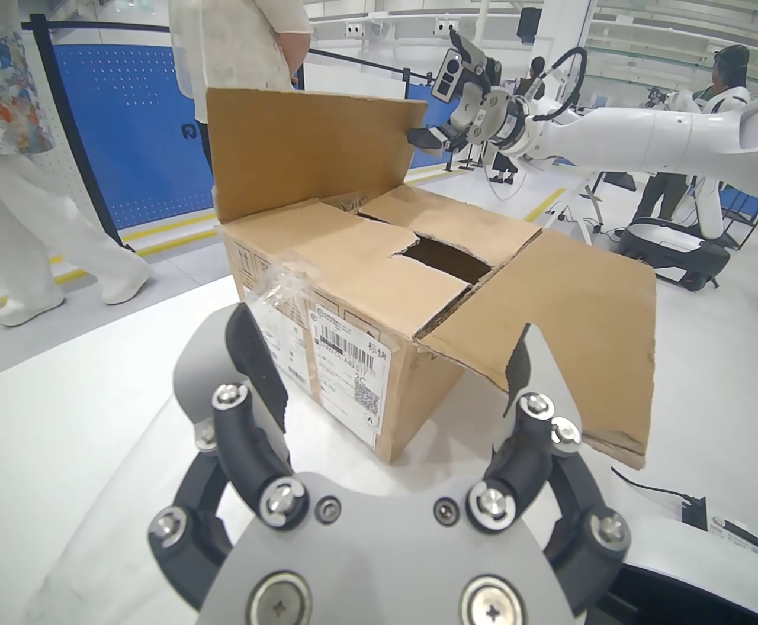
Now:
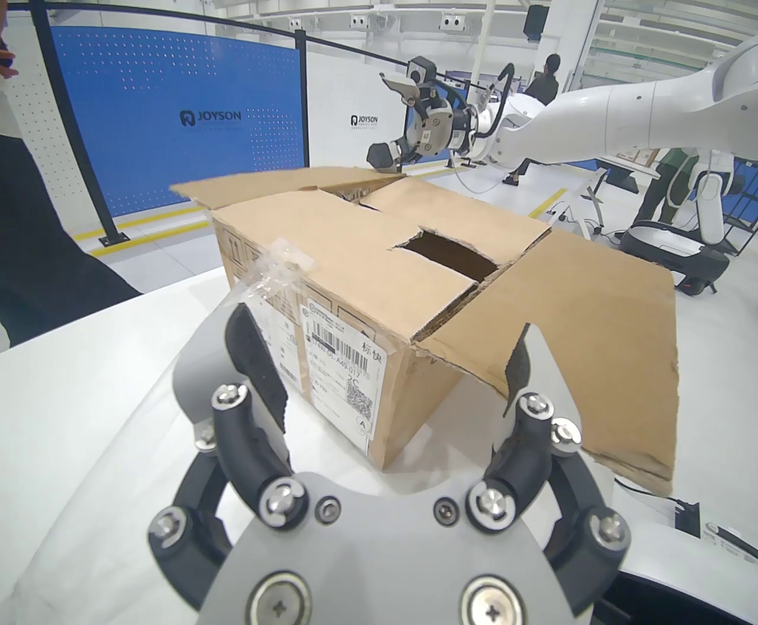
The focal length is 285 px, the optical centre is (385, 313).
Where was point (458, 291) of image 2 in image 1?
[454, 292]
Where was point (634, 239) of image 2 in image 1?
[633, 237]
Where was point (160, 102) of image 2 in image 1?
[162, 116]
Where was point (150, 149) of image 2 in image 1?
[153, 162]
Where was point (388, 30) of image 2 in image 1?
[383, 37]
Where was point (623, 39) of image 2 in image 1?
[617, 38]
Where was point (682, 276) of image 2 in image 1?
[683, 271]
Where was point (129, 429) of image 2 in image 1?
[148, 431]
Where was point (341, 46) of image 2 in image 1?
[337, 55]
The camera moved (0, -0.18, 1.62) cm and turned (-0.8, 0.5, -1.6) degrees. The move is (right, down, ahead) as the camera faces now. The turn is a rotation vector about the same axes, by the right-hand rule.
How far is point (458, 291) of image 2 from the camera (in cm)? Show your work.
In image 1: (454, 292)
Lens distortion: small
Corrected for the turn = (454, 292) rotated by (0.8, -0.5, 1.6) degrees = (452, 290)
Parallax in x = 452 - 458 = -6 px, too small to triangulate
Estimated depth ≈ 18.8 cm
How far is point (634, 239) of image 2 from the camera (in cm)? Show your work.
In image 1: (633, 237)
Lens distortion: too large to triangulate
Estimated depth ≈ 215.6 cm
